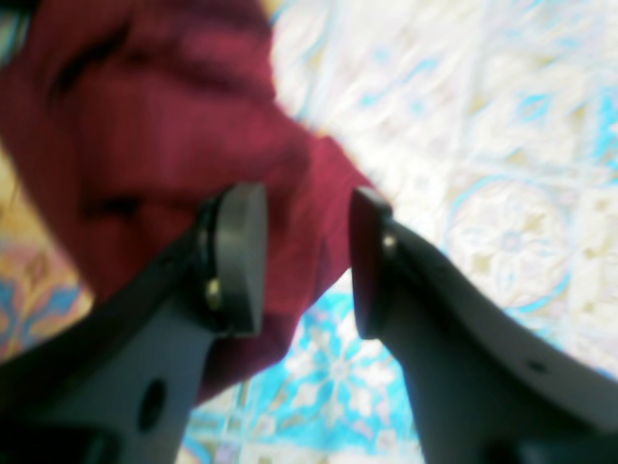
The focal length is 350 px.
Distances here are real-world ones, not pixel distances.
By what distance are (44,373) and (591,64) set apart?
1.105ft

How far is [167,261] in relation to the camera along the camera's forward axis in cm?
8.4

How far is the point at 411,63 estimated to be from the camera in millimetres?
235

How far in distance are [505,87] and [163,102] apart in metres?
0.220

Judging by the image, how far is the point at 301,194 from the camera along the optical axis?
0.640ft

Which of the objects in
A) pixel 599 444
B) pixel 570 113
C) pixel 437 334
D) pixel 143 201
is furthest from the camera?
pixel 570 113

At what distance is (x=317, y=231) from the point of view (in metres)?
0.198

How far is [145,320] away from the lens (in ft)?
0.210

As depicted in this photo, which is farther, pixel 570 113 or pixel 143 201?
pixel 570 113

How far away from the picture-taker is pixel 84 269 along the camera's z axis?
0.633ft

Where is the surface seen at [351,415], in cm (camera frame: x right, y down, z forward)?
(2.5, 10.9, 20.9)

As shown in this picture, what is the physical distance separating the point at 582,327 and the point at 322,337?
0.536 feet

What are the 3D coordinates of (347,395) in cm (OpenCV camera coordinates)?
(2.3, 9.7, 21.0)

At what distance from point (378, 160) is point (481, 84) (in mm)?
90

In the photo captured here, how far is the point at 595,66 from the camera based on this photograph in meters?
0.248

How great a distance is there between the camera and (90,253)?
19.0 cm

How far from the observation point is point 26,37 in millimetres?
203

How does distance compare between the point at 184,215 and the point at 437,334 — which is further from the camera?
the point at 184,215

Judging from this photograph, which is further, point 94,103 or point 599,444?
point 94,103

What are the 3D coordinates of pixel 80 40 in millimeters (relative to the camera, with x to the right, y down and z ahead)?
(-131, -110, 199)

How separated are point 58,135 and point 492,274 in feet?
0.893

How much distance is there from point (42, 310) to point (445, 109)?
0.901 feet

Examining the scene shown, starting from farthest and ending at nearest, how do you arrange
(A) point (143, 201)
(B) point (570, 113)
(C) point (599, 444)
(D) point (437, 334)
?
(B) point (570, 113), (A) point (143, 201), (D) point (437, 334), (C) point (599, 444)
